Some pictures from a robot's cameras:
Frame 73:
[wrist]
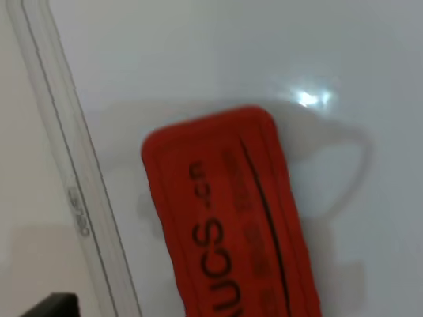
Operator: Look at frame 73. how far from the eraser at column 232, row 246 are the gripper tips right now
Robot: Looks like 7.7 centimetres.
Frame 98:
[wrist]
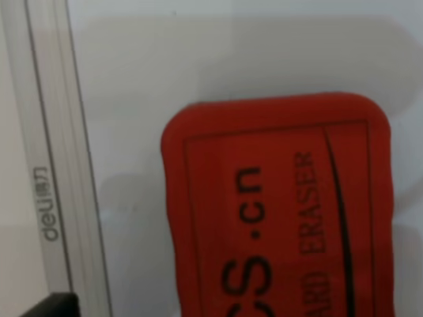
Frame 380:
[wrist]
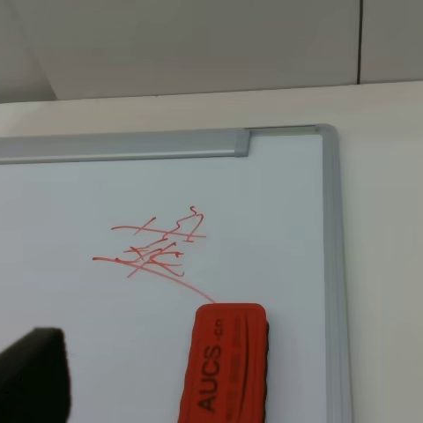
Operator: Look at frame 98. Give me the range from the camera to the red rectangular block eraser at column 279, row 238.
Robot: The red rectangular block eraser at column 279, row 238 sits about 11.9 centimetres away.
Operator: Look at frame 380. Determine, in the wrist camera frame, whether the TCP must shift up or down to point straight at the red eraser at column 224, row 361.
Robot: Down, in the camera frame.
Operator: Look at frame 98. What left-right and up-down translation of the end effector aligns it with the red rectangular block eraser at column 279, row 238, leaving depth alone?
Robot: Move the gripper 0.6 centimetres right and 1.8 centimetres up.
